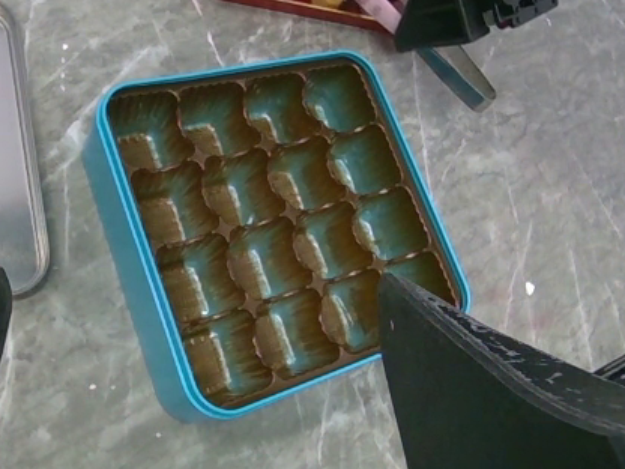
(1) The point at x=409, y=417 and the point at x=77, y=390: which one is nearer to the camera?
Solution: the point at x=409, y=417
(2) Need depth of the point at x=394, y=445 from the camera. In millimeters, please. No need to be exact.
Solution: 414 mm
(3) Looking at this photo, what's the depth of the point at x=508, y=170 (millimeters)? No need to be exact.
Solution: 533 mm
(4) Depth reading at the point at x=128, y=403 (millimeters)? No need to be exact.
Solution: 345 mm
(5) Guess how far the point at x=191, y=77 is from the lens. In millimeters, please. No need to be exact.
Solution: 355 mm
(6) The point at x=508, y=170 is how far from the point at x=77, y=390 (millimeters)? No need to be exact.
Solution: 366 mm
